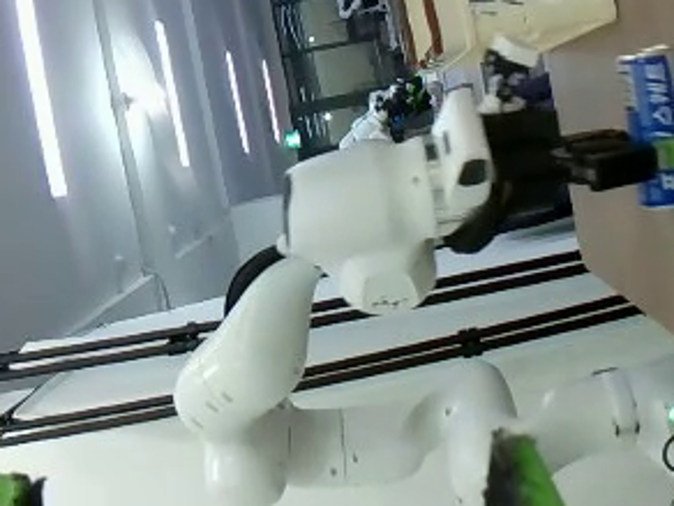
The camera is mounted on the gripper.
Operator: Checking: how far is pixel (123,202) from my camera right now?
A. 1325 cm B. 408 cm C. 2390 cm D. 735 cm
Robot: B. 408 cm
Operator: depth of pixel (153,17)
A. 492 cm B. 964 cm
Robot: A. 492 cm
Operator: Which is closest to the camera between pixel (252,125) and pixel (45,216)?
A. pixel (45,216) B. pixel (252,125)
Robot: A. pixel (45,216)
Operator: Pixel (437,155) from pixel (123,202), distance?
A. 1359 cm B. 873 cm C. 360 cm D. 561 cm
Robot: C. 360 cm
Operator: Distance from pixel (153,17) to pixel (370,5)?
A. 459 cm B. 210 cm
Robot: B. 210 cm
